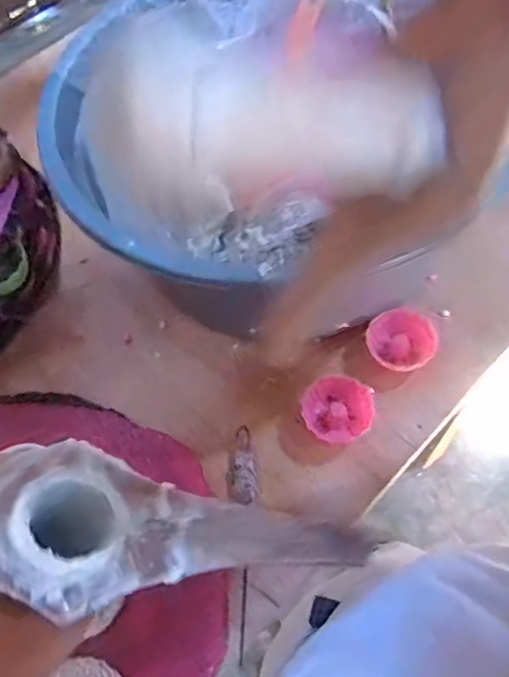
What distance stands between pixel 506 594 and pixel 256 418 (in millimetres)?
275

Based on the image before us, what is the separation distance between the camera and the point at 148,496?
24.3 centimetres

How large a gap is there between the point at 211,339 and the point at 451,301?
0.810ft

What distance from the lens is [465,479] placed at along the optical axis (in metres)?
1.317

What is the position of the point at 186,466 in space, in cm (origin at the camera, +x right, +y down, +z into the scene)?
(-5.8, 11.1, 47.1)

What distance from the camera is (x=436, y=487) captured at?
4.277ft

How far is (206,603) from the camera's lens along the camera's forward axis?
43.0cm

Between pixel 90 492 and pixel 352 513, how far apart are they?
0.962ft

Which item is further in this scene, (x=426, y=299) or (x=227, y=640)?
(x=426, y=299)

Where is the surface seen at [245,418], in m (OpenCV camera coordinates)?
(-0.009, 0.075, 0.507)

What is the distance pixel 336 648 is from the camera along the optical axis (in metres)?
0.314

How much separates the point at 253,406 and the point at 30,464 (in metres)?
0.301

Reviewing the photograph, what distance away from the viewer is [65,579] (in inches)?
8.08

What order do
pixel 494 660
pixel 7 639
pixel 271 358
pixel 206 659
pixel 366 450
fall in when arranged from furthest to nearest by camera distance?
1. pixel 271 358
2. pixel 366 450
3. pixel 206 659
4. pixel 494 660
5. pixel 7 639

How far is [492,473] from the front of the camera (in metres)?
1.305

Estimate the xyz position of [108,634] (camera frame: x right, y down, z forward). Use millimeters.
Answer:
(-112, 228, 419)

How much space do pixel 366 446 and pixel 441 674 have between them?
23.0 centimetres

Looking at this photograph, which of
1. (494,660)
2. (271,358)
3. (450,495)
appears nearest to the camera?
(494,660)

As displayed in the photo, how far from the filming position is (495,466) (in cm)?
131.5

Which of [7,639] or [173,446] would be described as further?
[173,446]

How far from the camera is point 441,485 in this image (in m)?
1.307

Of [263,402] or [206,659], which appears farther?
[263,402]

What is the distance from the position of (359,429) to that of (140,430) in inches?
7.74
